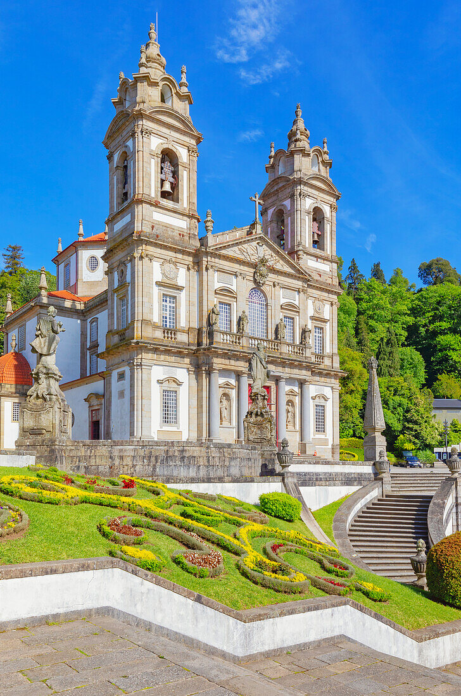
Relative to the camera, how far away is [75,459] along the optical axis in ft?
50.1

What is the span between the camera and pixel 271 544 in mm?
12023

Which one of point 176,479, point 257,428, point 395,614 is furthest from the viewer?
point 257,428

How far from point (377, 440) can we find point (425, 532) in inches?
243

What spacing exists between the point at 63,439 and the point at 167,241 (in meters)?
19.6

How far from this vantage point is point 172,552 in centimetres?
961

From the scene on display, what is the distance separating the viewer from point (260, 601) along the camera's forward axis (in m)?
8.76

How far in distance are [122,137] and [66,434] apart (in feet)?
78.8

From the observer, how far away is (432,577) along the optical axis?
1273 centimetres

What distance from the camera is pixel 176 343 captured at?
1284 inches

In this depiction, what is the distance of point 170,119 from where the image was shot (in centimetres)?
3434

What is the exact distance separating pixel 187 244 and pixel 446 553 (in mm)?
24854

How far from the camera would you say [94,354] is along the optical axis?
3872 cm

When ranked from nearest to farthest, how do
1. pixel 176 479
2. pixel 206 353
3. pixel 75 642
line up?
pixel 75 642 → pixel 176 479 → pixel 206 353

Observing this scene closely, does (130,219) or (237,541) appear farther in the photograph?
(130,219)

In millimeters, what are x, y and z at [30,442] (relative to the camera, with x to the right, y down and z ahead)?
(-5153, 2442, 15477)

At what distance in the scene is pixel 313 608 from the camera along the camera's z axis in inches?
334

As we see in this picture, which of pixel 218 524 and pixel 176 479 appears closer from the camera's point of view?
pixel 218 524

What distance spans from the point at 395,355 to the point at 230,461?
1722 inches

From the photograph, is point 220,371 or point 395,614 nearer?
point 395,614

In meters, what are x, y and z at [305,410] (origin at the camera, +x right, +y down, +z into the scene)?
(4.71, 3.91, 37.66)

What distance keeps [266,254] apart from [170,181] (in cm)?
741

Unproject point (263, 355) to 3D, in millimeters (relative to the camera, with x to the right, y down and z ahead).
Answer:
(1269, 302, 22906)
